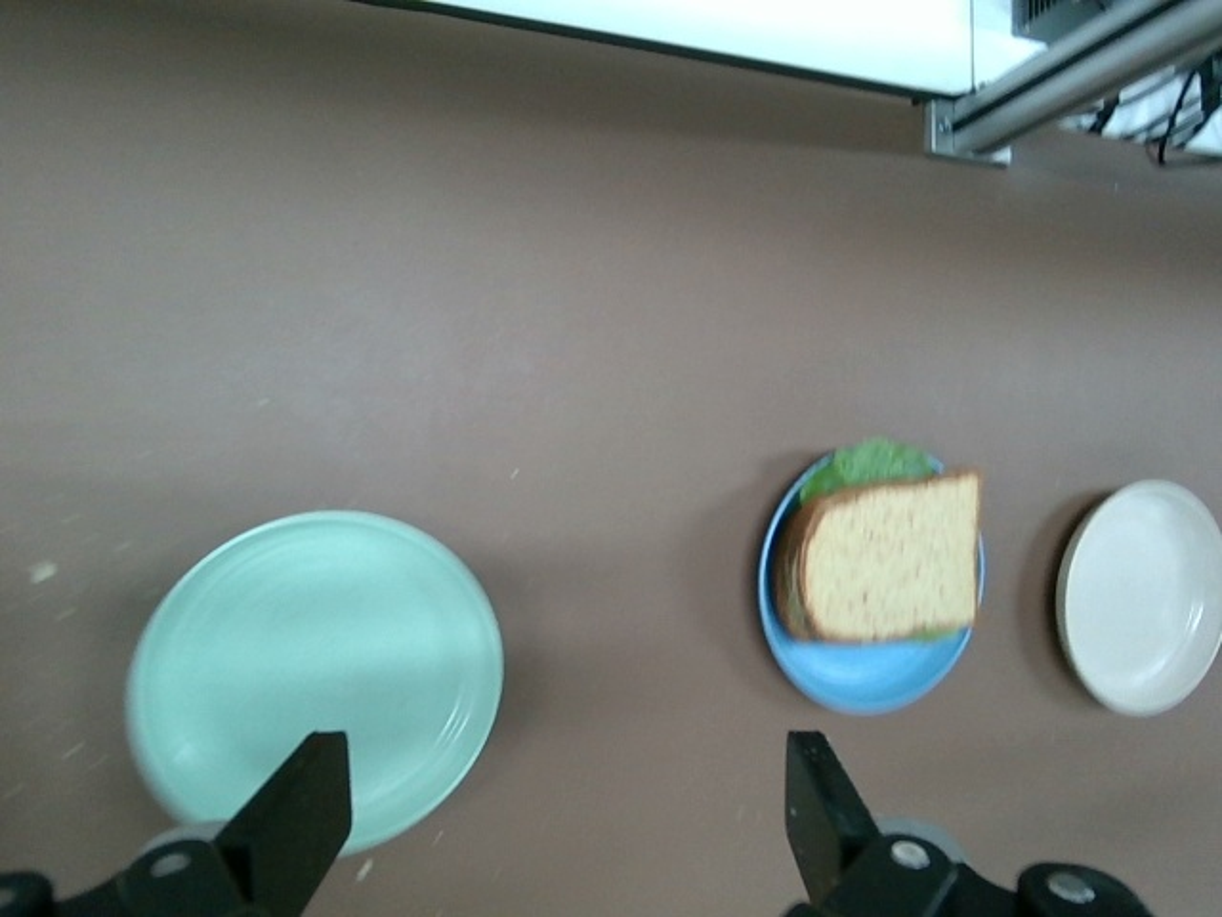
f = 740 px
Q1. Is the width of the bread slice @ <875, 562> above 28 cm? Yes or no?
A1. No.

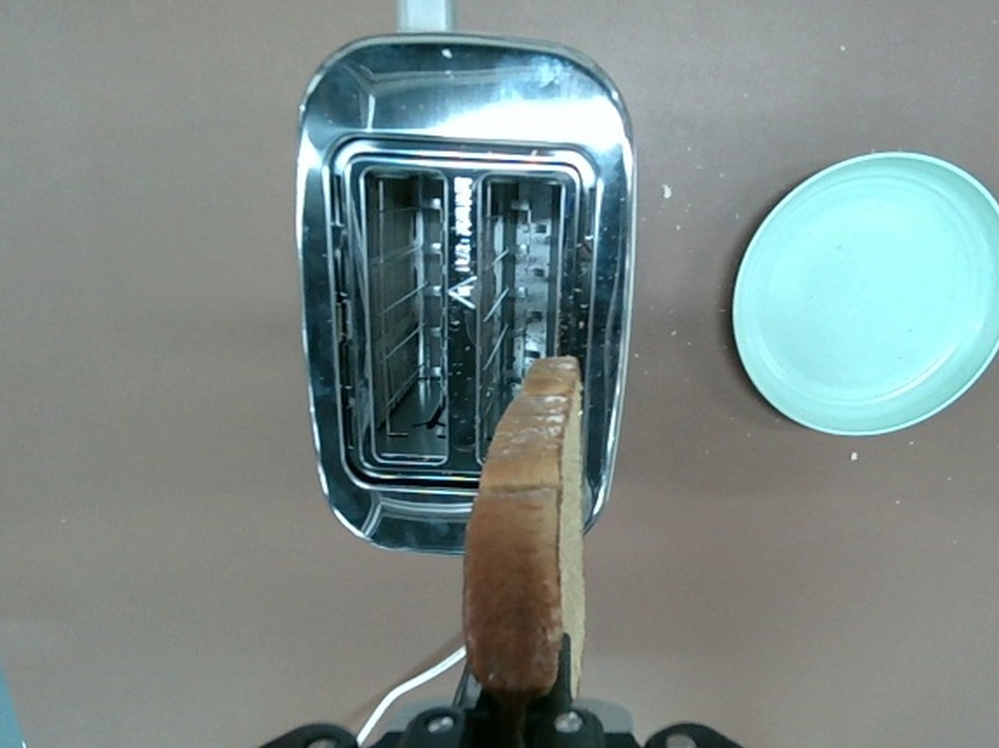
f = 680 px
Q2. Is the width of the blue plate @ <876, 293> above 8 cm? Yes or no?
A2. Yes.

